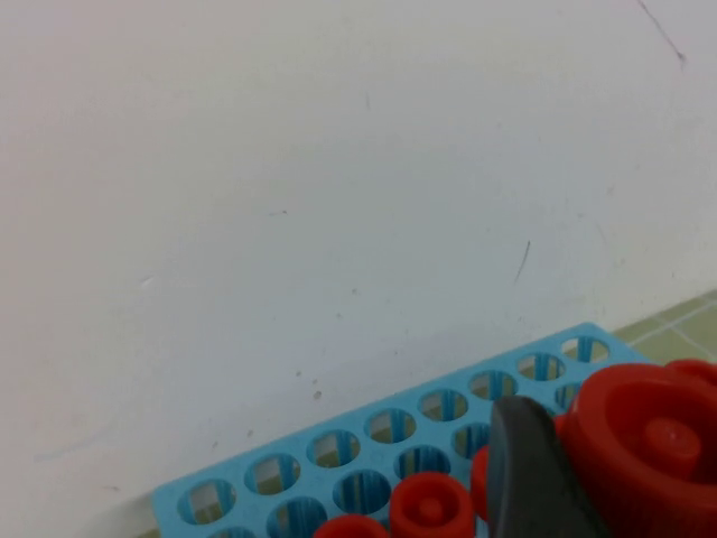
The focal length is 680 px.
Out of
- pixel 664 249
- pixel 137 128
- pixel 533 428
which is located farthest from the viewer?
pixel 664 249

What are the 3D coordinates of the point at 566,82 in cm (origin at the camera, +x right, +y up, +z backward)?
(11.5, 10.9, -38.4)

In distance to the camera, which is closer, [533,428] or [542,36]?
[533,428]

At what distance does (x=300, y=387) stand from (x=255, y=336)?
0.047 meters

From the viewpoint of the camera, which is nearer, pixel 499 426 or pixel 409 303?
pixel 499 426

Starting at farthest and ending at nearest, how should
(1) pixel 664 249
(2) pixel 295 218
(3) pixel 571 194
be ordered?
(1) pixel 664 249 > (3) pixel 571 194 > (2) pixel 295 218

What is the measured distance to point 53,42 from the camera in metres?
0.269

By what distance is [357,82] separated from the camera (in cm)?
33.2

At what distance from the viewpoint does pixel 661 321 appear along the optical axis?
506 mm

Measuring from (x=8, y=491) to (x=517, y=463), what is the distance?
1.098ft

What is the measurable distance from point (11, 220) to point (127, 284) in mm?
58

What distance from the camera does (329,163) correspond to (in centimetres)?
34.5

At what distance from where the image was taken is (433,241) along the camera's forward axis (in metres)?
0.390

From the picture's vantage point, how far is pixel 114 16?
0.917 feet

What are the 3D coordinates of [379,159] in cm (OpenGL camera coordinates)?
(1.0, 6.1, -35.4)

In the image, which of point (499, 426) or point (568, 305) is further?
point (568, 305)

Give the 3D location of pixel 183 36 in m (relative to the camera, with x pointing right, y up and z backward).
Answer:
(-0.076, 0.103, -0.293)

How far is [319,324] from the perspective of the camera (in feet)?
1.257

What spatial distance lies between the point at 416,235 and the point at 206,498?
0.178m

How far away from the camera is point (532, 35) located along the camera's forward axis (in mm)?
362

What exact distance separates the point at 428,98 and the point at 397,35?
0.120 feet

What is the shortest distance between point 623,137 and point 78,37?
31.0 cm

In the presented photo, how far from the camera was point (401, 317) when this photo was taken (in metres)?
0.403
